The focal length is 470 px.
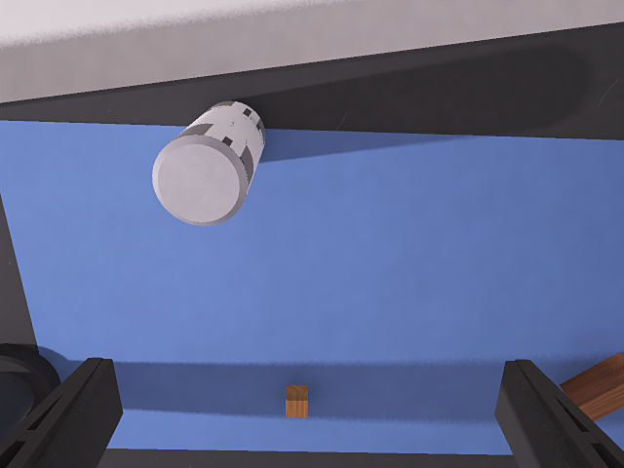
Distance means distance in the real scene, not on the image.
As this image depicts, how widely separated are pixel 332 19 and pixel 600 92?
0.910 m

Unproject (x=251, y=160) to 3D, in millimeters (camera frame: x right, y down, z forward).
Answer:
(-37, -44, 285)

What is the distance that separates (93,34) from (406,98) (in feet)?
3.546

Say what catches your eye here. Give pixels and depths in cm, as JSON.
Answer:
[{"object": "can", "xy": [211, 165], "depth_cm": 25.6}, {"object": "block", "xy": [296, 401], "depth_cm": 46.8}]

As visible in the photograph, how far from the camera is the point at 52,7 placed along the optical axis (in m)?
1.146

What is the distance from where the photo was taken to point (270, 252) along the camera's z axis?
426 millimetres

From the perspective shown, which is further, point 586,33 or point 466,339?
point 466,339

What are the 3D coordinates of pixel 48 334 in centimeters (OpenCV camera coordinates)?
(-25.7, 9.8, 45.9)

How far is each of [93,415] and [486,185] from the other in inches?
14.45

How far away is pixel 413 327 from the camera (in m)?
0.460

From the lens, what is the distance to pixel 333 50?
3.909 feet

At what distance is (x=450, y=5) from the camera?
115.3 cm

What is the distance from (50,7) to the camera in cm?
114.6

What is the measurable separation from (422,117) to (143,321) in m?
0.317

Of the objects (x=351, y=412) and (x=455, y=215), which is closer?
(x=455, y=215)

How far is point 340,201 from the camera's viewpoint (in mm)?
407

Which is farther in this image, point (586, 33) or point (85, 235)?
point (85, 235)

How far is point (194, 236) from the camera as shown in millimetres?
419
